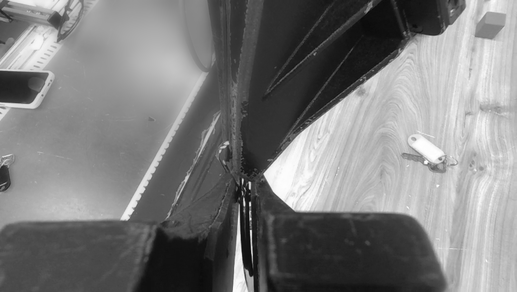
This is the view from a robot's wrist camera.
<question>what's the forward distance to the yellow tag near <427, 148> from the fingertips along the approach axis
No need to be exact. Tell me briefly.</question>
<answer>Close to 131mm.</answer>
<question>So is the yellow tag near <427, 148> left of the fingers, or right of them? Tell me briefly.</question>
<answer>Right, no doubt.</answer>
